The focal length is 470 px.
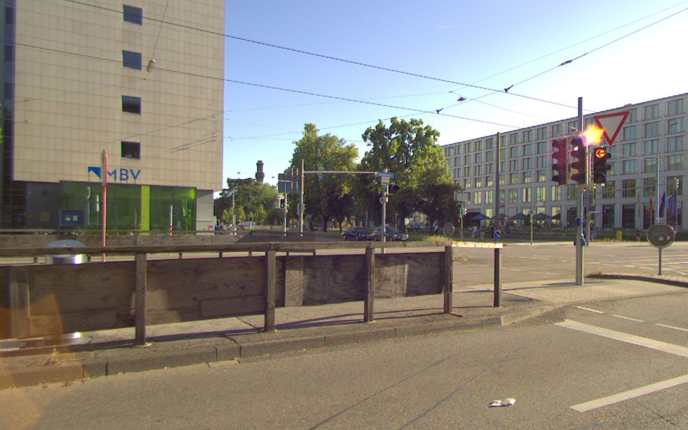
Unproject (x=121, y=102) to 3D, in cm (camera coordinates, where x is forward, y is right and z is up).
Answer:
(4097, -1878, 911)

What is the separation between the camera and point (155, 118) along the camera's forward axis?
37450mm

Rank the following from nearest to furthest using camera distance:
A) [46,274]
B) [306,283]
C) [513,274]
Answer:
[46,274]
[306,283]
[513,274]

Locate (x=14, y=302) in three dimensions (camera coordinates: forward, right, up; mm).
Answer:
(4623, -3129, -801)

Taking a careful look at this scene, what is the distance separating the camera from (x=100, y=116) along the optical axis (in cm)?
3570

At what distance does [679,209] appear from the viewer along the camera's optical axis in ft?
245

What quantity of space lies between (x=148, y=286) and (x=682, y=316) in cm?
803

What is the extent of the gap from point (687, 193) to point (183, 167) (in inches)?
3015

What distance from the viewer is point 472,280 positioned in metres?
12.0

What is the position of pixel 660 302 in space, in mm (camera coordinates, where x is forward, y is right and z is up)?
(8617, 6001, -1590)

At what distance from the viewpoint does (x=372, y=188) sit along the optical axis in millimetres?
69684

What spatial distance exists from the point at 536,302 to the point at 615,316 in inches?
48.2

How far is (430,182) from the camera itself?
59.5 meters

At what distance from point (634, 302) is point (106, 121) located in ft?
120

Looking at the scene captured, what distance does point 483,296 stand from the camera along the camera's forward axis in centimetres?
881

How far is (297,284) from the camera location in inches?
237

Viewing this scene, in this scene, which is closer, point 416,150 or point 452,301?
point 452,301

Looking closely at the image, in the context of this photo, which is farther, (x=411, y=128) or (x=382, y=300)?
(x=411, y=128)

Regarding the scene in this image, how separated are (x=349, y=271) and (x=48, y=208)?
115 feet

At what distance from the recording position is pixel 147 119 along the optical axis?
37.2 m

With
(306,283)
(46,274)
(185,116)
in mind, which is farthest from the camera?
(185,116)

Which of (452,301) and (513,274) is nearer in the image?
(452,301)

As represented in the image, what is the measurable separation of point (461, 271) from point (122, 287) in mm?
10685
